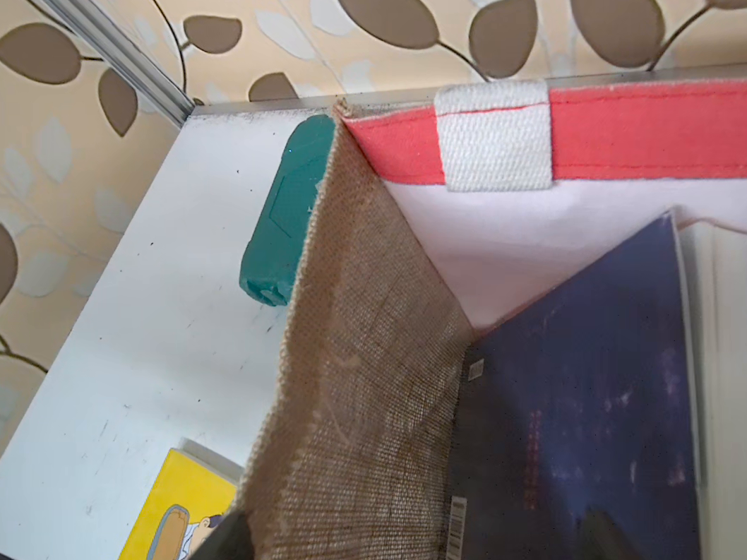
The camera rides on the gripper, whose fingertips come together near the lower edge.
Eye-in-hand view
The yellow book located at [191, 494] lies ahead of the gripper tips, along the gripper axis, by 9.2in.
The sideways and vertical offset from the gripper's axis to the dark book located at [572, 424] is 2.7in to the right and 2.1in down.
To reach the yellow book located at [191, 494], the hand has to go left.
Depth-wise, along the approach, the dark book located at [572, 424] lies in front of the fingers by 3.4in.
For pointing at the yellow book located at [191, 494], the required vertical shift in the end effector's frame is down.
